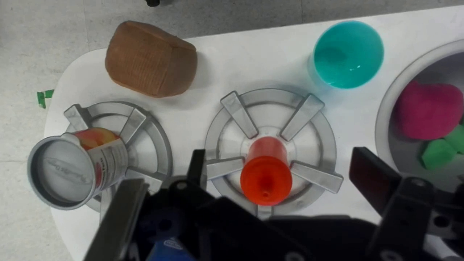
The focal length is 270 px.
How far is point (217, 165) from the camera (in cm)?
27.0
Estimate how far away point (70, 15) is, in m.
0.79
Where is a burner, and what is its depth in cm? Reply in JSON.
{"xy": [255, 113], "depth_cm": 27.1}
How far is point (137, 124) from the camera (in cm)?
27.4
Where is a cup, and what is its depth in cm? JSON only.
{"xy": [345, 61], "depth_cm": 23.1}
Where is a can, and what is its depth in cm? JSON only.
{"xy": [78, 160], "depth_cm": 23.1}
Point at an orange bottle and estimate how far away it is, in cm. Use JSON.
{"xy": [266, 174], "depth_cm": 17.7}
